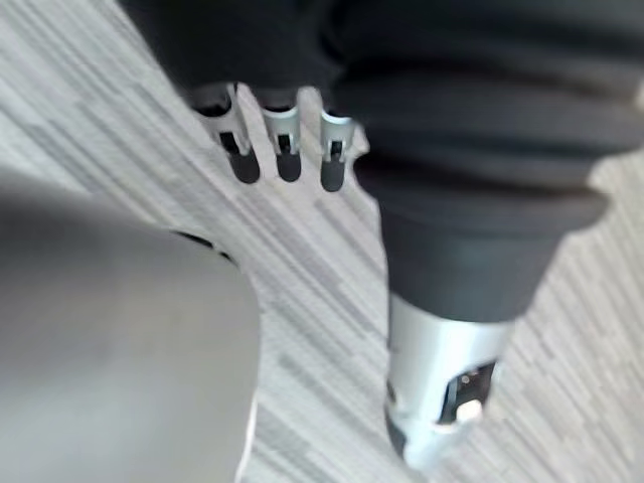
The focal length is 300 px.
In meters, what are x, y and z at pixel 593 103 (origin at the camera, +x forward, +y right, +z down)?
(0.087, 0.077, -0.043)

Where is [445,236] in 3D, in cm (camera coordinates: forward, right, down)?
(10.5, 4.0, -0.5)

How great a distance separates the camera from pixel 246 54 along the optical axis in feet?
0.36

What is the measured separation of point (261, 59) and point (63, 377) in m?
0.12

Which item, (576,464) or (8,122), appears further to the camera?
(576,464)

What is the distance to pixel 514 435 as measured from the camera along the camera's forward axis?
3.072 ft

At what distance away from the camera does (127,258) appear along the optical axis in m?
0.11

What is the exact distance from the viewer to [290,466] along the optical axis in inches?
23.09

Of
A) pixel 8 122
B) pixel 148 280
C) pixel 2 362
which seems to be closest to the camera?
pixel 2 362

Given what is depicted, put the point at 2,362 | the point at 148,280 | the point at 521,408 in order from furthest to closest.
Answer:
1. the point at 521,408
2. the point at 148,280
3. the point at 2,362

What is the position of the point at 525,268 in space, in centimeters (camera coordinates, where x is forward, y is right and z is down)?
(11.0, 7.1, 0.6)

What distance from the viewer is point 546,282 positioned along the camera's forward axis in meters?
1.14

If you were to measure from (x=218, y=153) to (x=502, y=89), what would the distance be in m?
0.60

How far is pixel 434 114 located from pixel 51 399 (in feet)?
0.44

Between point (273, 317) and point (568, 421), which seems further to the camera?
point (568, 421)

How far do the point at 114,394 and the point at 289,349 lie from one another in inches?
21.59

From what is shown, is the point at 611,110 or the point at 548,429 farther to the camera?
the point at 548,429

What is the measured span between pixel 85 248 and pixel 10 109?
0.59 metres

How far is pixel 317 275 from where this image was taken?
2.199ft

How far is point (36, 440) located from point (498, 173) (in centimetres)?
15.0

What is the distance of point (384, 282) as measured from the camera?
2.479ft

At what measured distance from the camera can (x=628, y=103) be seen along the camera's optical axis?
0.09 meters

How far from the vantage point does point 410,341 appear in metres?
0.13
